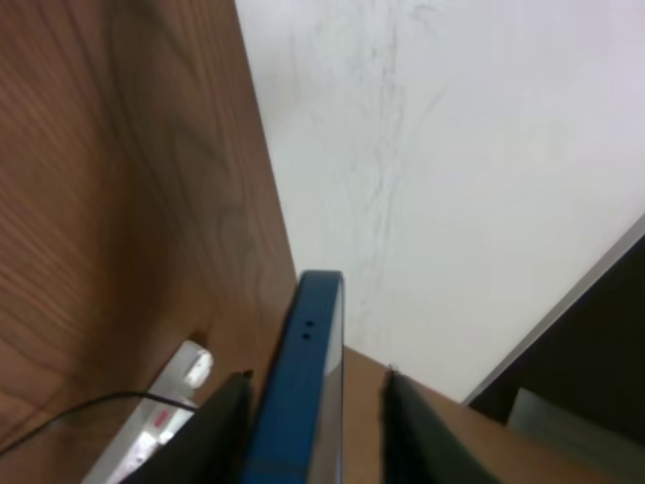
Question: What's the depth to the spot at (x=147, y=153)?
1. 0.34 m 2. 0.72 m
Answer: 1

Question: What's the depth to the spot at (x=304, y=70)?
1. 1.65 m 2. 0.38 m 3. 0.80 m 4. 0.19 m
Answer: 2

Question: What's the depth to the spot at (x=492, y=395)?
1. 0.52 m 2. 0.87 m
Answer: 2

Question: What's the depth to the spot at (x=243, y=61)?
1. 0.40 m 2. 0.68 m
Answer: 1

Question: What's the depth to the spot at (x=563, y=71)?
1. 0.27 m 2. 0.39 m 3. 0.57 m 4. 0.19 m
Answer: 1

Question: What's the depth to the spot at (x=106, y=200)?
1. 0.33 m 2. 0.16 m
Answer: 1

